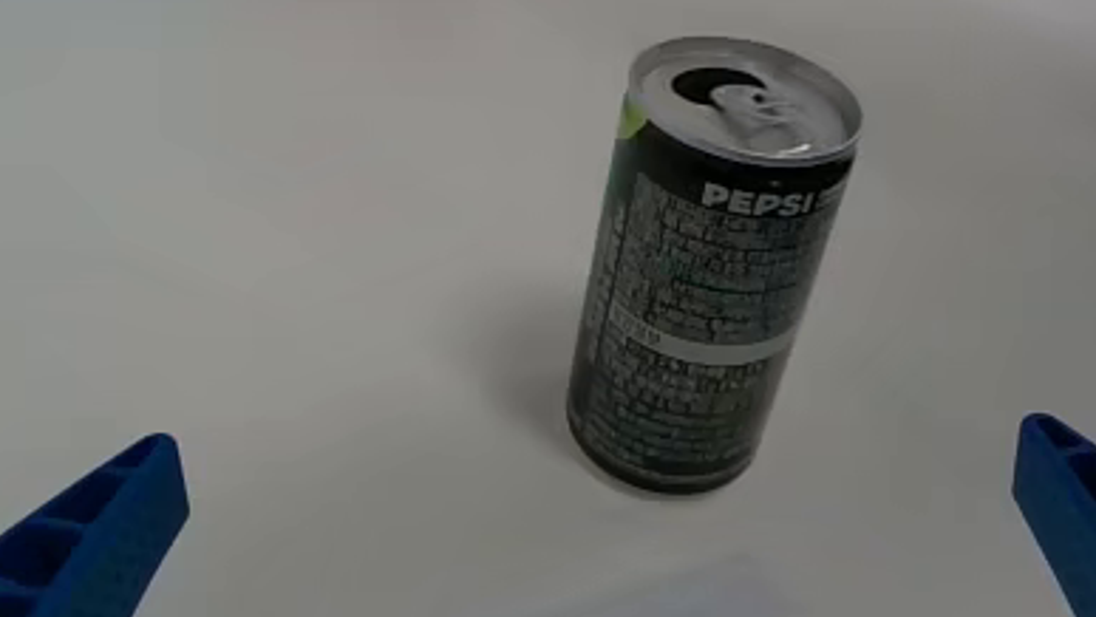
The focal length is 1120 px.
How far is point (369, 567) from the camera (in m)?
0.25
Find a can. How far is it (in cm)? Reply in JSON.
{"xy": [720, 199], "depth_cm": 23.0}
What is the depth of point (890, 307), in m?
0.36
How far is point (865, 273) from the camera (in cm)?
37.3
